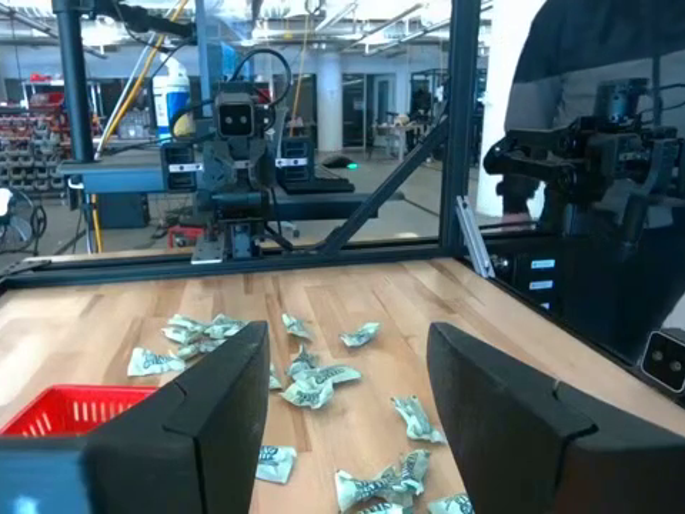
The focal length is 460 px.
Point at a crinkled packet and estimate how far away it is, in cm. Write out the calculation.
Position in the image: (277, 456)
Edges: (272, 481), (279, 448)
Apparent size = √((279 - 272)² + (481 - 448)²) = 34 px
Actual size ≈ 2.1 cm
Depth = focal length × actual size / apparent size = 460 × 2.1 / 34 = 28.4 cm
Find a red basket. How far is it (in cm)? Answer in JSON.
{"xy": [70, 407], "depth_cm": 33.1}
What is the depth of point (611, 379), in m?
0.37
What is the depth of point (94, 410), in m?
0.33
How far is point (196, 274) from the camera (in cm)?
56.9
